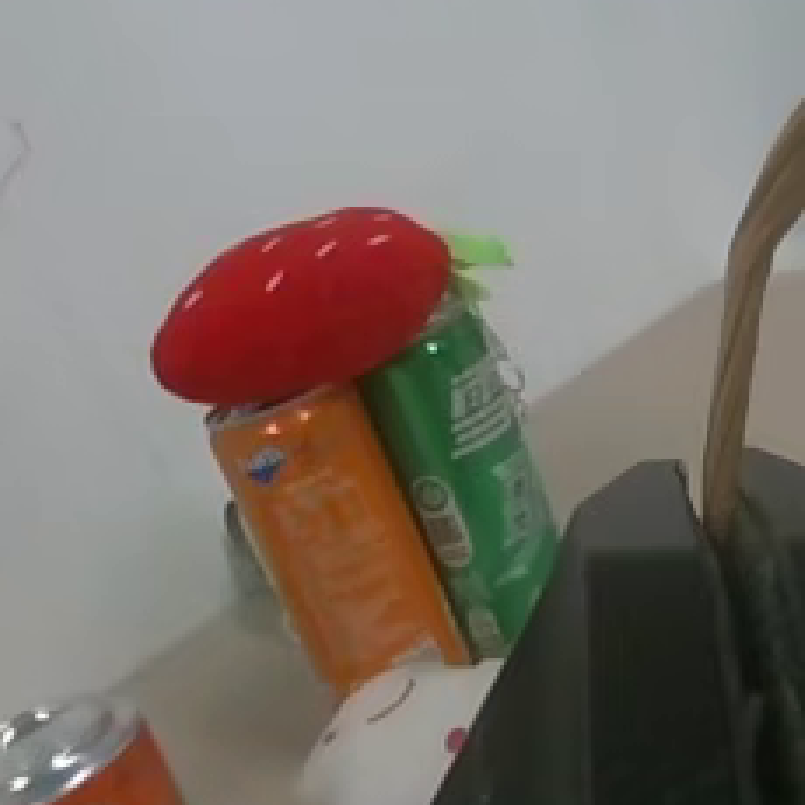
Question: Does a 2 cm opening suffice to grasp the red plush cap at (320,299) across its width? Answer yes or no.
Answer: No.

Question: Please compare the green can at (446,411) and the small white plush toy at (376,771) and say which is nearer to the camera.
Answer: The small white plush toy.

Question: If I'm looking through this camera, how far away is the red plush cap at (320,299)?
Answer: 48.7 cm.

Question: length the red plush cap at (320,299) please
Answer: 11.0 cm.

